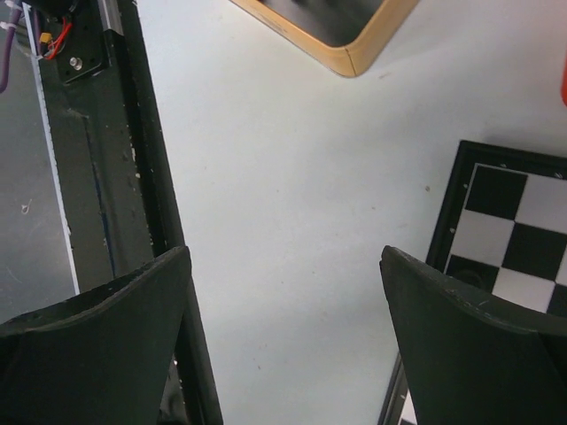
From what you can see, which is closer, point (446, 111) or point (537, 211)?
point (537, 211)

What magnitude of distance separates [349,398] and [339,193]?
0.188 m

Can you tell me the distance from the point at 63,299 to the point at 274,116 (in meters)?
0.348

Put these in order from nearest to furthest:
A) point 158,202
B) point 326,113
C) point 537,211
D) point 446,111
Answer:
1. point 537,211
2. point 446,111
3. point 326,113
4. point 158,202

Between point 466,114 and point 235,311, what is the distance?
27.8 centimetres

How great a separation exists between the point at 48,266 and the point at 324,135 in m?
0.384

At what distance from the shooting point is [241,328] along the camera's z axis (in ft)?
1.152

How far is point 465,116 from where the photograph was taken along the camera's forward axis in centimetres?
27.8

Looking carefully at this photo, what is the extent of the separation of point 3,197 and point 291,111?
16.29 inches

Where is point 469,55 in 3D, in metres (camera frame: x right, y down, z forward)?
(0.147, -0.129, 0.277)

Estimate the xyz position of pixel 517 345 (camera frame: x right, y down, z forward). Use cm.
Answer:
(4.1, 2.3, 6.1)

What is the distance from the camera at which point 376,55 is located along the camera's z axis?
29.2cm

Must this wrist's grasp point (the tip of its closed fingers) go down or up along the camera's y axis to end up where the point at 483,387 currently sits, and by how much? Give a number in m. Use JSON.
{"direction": "down", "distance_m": 0.019}

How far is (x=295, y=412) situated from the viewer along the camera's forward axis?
13.13 inches

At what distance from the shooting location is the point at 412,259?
12.3 cm

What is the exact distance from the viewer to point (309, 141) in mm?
322

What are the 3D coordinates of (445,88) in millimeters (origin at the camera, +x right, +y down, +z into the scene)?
(130, -103, 283)

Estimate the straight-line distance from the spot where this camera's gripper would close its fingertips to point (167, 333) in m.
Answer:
0.056

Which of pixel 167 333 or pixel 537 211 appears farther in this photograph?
pixel 537 211

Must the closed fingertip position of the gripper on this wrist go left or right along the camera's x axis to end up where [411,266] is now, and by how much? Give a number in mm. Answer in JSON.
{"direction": "right", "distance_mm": 43}

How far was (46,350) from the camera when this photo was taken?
61 millimetres

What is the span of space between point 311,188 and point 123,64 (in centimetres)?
26.8

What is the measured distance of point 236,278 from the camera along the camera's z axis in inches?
13.83

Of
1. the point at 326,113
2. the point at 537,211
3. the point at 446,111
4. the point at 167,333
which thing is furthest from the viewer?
the point at 326,113

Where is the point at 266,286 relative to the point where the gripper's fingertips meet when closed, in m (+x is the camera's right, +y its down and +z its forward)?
(-0.020, 0.054, 0.191)

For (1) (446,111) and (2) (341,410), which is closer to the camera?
(1) (446,111)

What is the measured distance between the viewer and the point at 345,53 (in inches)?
10.20
